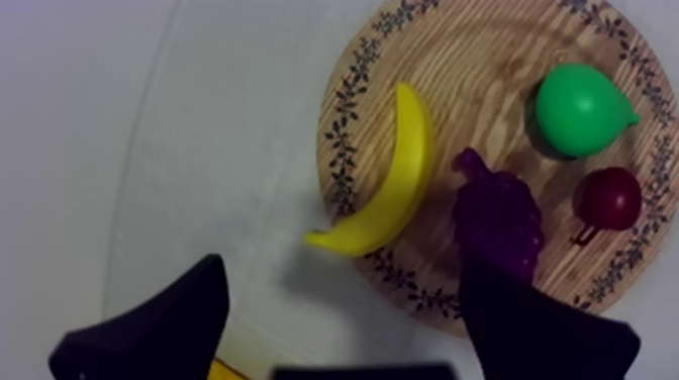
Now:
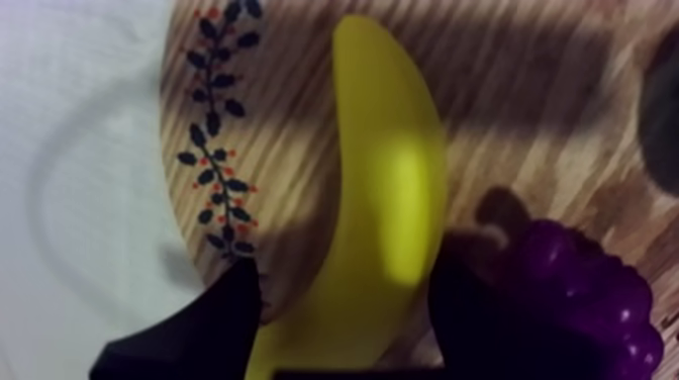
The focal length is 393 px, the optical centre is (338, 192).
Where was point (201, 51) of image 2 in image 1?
[344, 92]
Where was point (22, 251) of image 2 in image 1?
[192, 197]
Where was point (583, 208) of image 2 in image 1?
[502, 164]
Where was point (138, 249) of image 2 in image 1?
[288, 188]
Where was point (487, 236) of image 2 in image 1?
[457, 178]
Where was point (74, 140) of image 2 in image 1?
[262, 130]
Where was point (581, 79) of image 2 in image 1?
[493, 107]
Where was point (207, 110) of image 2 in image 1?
[344, 115]
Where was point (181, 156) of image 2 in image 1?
[329, 134]
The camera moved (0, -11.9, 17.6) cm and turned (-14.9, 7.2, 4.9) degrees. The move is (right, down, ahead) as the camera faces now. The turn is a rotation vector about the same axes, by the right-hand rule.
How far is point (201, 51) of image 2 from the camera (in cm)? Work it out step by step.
Match in image 1: (344, 92)
Lens distortion: too large to triangulate
Depth by eye ≈ 11.6 cm
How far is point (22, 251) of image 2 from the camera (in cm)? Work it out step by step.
Match in image 1: (192, 197)
Lens distortion: too large to triangulate
Depth by eye ≈ 19.5 cm
